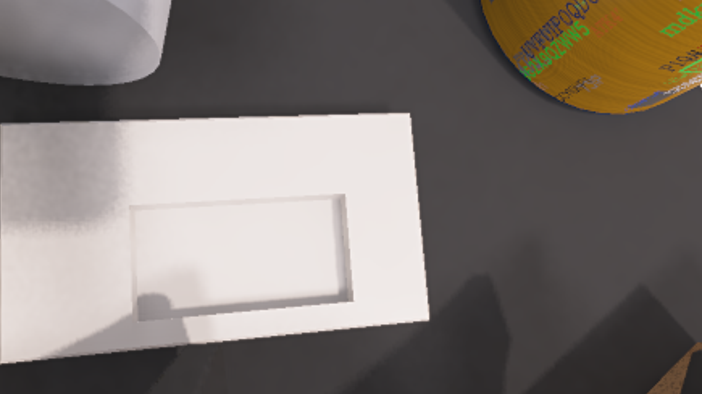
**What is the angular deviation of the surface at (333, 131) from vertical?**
around 90 deg

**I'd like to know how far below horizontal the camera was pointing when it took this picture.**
around 77 deg

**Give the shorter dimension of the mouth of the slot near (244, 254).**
around 22 millimetres

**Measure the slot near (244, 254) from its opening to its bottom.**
around 7 millimetres

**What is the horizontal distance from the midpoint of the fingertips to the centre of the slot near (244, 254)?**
around 39 millimetres

